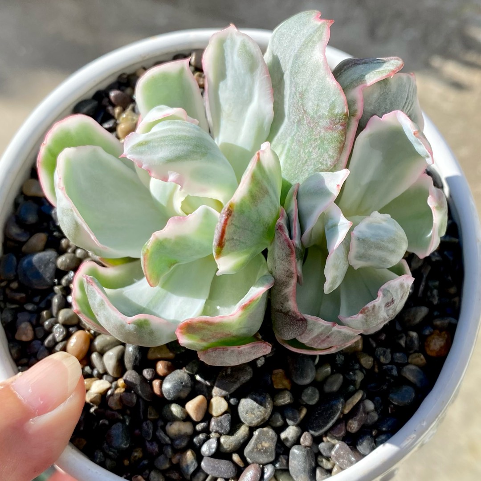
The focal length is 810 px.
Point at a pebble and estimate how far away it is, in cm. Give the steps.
Pixel: (324, 415)
Opposite edges: (310, 432), (340, 397)
Apparent size = √((340 - 310)² + (432 - 397)²) = 46 px
Real size ≈ 1.0 cm
Distance from the camera = focal length × real size / apparent size = 810 × 1.0 / 46 = 17.6 cm
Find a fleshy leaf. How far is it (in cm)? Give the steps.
Pixel: (305, 98)
Opposite edges: (299, 13), (309, 175)
Apparent size = √((309 - 299)² + (175 - 13)²) = 162 px
Real size ≈ 3.2 cm
Distance from the camera = focal length × real size / apparent size = 810 × 3.2 / 162 = 16.0 cm
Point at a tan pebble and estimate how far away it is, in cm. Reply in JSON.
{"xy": [79, 344], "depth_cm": 18.2}
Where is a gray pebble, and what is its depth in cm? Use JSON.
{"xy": [262, 446], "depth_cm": 17.0}
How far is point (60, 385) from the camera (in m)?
0.16
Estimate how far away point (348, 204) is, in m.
0.17
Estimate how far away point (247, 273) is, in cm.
16.8
